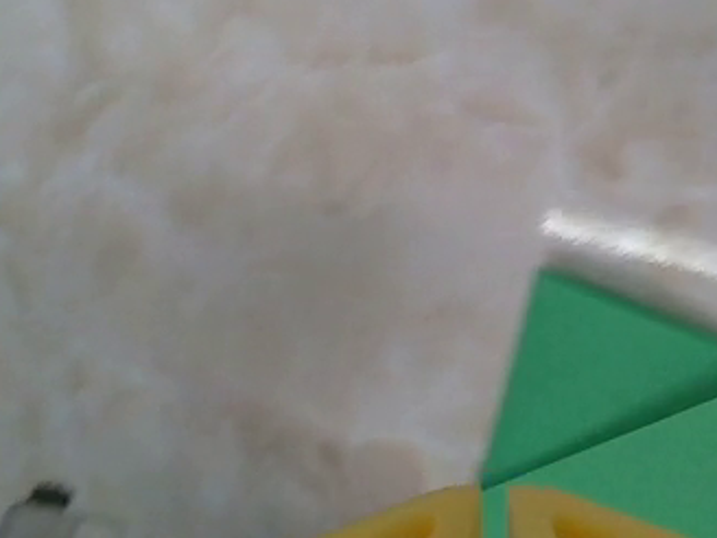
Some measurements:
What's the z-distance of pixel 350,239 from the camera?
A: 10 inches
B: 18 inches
A
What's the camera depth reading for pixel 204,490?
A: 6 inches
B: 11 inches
B
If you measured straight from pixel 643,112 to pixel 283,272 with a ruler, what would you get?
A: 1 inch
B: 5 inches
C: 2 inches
B
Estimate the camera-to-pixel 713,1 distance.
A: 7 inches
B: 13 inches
A
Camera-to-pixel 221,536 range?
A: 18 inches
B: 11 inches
B
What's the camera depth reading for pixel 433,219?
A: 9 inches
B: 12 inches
A
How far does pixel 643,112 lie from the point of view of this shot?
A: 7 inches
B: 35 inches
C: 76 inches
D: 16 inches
A
